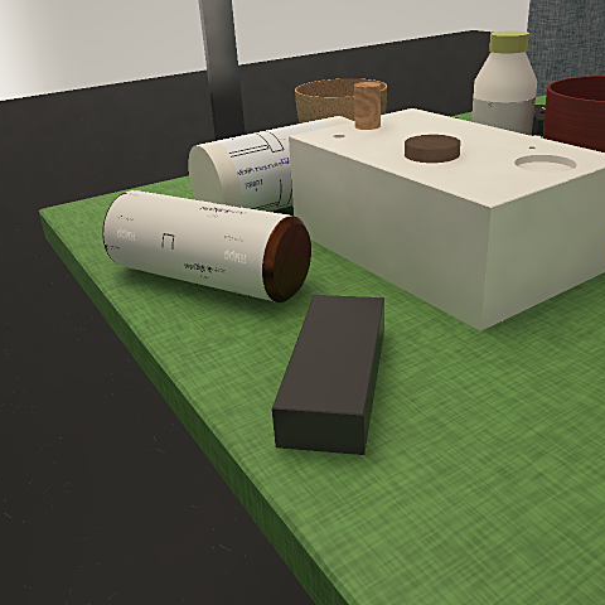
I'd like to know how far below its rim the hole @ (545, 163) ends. 5mm
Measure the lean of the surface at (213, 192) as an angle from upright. 0 degrees
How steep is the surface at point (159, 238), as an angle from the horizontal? 67 degrees
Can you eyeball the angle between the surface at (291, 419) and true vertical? 0 degrees
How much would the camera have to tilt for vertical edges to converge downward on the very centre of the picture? 61 degrees
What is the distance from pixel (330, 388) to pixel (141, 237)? 190mm
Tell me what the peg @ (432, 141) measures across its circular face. 34mm
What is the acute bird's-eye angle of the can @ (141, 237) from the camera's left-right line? 30 degrees
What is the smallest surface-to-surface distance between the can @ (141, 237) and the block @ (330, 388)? 28mm
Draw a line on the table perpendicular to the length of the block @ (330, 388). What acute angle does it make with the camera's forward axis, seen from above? 79 degrees
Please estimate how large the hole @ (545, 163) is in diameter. 35mm
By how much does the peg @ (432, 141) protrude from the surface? 8mm
